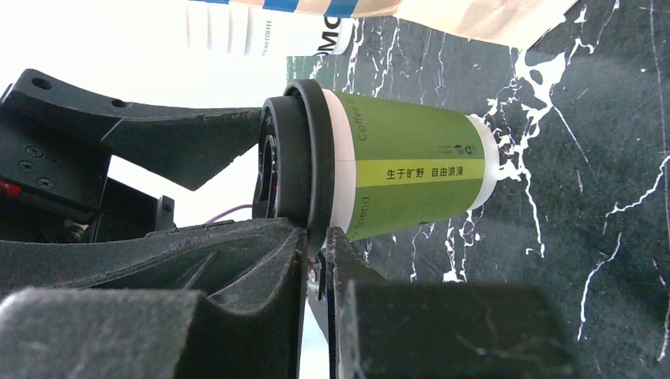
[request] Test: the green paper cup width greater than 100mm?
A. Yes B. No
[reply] B
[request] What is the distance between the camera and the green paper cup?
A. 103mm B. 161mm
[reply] B
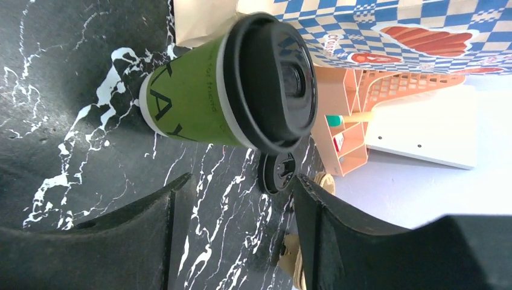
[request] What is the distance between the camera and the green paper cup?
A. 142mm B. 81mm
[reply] A
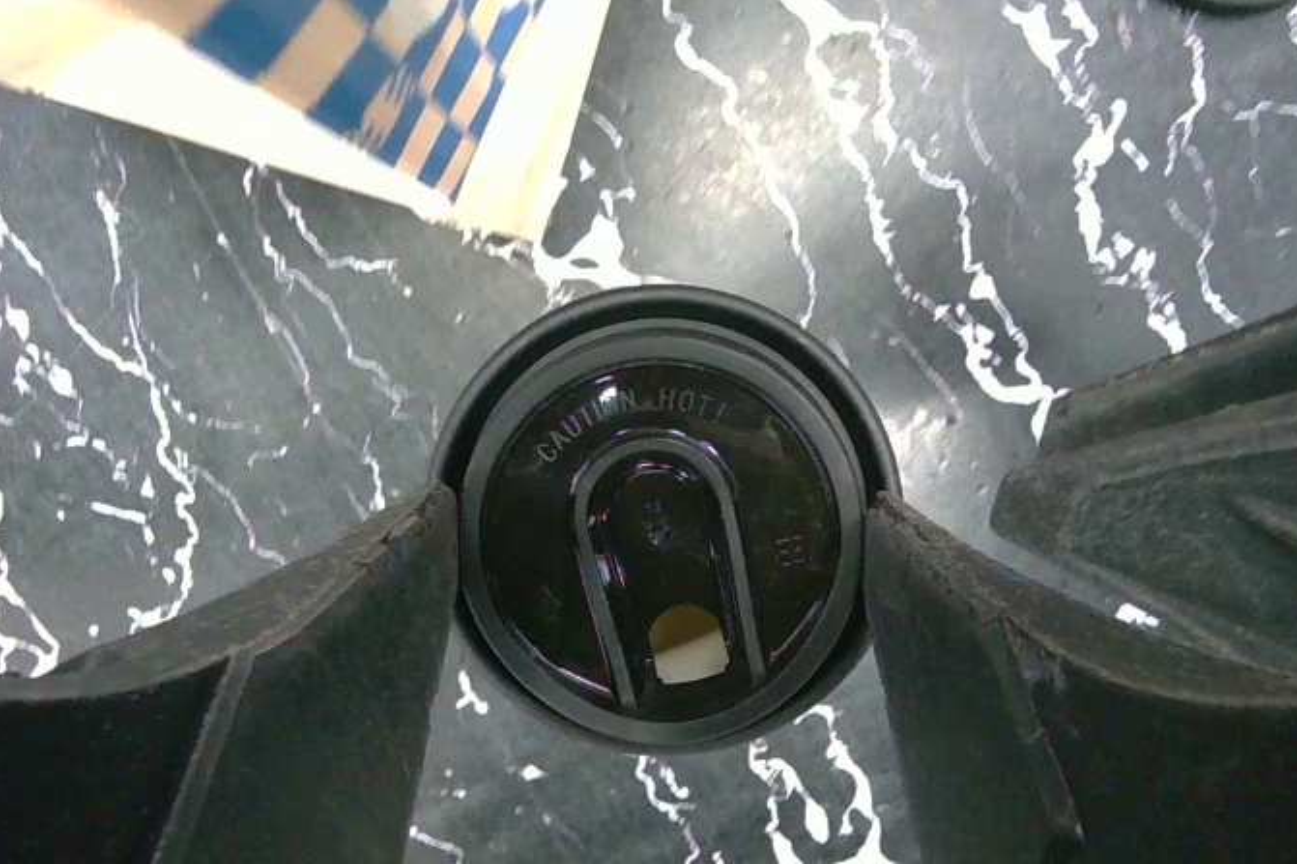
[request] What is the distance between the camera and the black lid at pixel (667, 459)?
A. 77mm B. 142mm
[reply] B
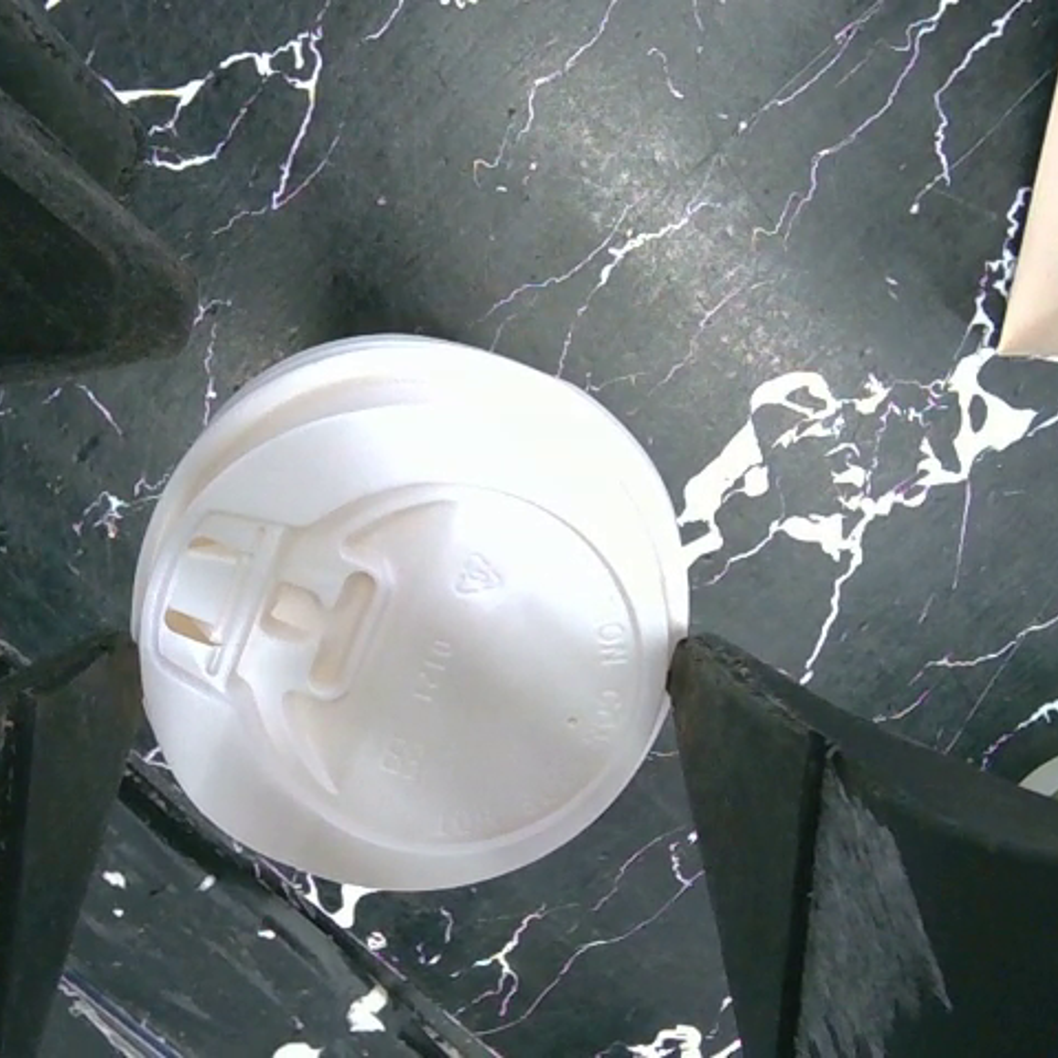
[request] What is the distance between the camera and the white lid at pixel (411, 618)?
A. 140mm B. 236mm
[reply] A
